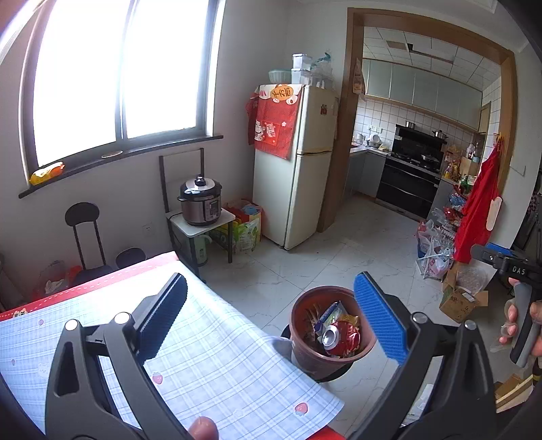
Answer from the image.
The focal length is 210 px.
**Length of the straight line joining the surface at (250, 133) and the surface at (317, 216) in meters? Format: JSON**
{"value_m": 0.99}

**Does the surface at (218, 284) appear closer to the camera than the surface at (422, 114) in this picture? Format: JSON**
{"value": true}

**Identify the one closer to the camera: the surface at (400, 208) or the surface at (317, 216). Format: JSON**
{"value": "surface at (317, 216)"}

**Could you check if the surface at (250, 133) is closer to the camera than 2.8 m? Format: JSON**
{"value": true}

